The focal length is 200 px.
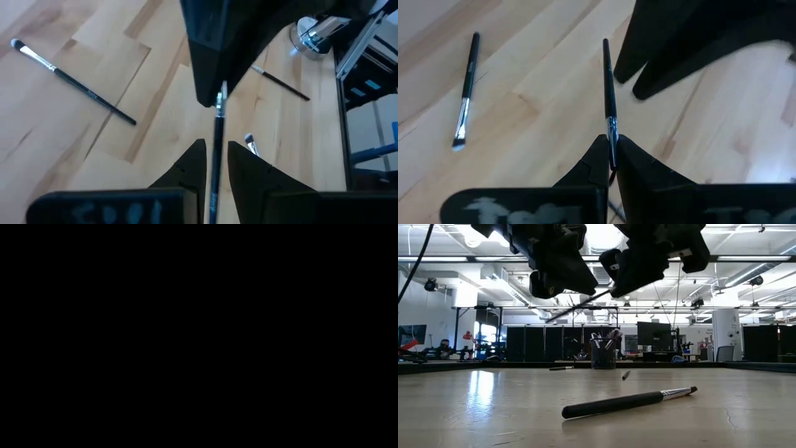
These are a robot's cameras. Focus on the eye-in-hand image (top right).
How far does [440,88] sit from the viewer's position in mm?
211

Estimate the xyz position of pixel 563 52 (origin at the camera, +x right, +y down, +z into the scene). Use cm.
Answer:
(-4.0, -7.3, 25.5)

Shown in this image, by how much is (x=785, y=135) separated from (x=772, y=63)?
0.124m

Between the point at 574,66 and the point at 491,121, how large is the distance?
0.115 m

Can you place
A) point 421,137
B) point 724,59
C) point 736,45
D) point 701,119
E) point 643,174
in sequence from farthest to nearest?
1. point 724,59
2. point 701,119
3. point 421,137
4. point 736,45
5. point 643,174

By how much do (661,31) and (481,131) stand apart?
19.9 cm

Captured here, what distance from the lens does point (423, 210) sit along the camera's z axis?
181mm

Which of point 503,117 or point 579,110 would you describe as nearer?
point 503,117

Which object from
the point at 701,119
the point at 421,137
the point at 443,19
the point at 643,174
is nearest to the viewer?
the point at 643,174

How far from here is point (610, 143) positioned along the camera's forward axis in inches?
3.77

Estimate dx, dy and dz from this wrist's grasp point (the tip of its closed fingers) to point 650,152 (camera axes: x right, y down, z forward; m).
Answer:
(0.056, 0.032, 0.136)

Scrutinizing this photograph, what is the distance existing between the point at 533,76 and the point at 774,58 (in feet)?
1.307

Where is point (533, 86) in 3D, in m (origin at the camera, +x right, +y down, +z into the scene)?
(-0.072, -0.027, 0.235)

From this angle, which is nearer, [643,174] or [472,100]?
[643,174]

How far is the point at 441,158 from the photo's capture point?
0.638 ft

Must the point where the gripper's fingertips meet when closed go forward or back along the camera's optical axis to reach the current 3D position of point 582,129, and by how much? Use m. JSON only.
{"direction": "forward", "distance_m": 0.125}

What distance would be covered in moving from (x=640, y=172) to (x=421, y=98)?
0.239m

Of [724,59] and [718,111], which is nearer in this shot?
[718,111]

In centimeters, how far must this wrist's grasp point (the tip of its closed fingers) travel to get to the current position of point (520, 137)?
14.1

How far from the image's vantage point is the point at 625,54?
102 millimetres

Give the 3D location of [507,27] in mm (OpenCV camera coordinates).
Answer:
(-108, -102, 248)

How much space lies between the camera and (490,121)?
0.701ft

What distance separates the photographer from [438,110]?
0.205 meters

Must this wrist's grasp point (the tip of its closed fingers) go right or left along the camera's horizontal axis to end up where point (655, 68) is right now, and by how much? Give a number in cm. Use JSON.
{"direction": "right", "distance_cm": 2.1}

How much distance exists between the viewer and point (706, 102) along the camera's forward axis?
0.284 metres

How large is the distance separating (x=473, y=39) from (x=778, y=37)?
267 mm

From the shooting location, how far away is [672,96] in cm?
27.4
